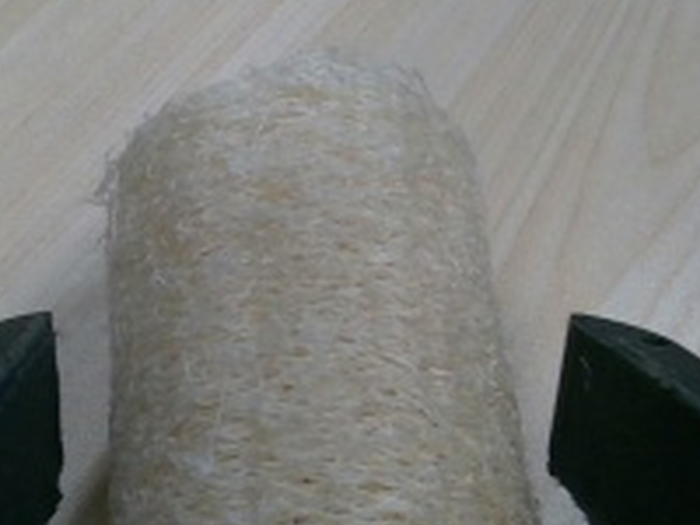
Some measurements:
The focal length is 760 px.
Prompt: distance the loofah roll seen at (323, 421) and the point at (481, 173)
Tell me briefly.
Response: It comes to 3.4 in.

Prompt: In this picture, how far from the camera is the loofah roll seen at (323, 421)? Tell me briefly.
Response: I'd say 2.8 in.

Prompt: depth of the point at (22, 12)
Tell me briefly.
Response: The camera is 5.9 in from the point at (22, 12).

Prompt: Is the point at (334, 449) in excess of 5.8 in from the lens? True or false?
Response: false

Prompt: Could you estimate how far the point at (33, 33) is from the camera? Tell me briefly.
Response: Looks like 5.8 in.

Prompt: Let me know the depth of the point at (26, 414). Tell me briefly.
Response: 3.1 in.

